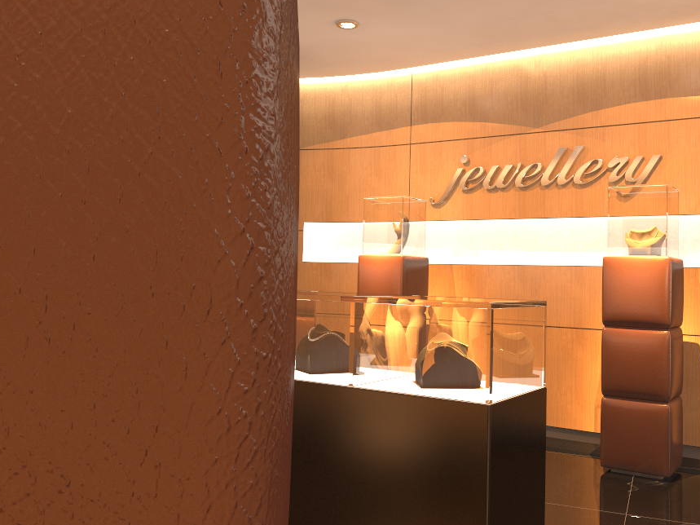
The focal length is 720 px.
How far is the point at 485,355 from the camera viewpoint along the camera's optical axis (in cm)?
267

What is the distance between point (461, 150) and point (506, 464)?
4.25m

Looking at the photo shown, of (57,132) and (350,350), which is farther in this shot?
(350,350)

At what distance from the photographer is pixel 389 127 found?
7.05 meters

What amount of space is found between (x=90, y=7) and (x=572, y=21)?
19.0 ft

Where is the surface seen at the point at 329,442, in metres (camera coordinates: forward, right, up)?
(3.05, -0.08, -0.75)

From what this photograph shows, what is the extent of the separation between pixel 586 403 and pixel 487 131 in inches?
98.3

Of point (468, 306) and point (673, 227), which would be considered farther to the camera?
point (673, 227)

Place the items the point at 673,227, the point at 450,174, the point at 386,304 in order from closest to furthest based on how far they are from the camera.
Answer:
the point at 386,304, the point at 673,227, the point at 450,174

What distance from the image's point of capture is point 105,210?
0.83ft

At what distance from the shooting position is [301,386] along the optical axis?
3141 mm

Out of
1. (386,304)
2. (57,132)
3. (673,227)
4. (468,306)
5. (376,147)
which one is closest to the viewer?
(57,132)

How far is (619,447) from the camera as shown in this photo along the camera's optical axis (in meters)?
4.95

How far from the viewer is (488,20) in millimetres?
5513

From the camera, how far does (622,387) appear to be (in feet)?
16.2

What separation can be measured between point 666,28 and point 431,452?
14.5 ft

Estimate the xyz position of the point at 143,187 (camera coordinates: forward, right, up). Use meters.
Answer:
(0.25, -0.07, 0.03)

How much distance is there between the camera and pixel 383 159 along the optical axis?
7.07 m

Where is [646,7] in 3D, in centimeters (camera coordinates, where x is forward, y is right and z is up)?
(514, 215, 184)

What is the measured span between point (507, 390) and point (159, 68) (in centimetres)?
268

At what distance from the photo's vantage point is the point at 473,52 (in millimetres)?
6301

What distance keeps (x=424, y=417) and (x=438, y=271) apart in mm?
3971

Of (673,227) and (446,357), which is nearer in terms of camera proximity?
(446,357)
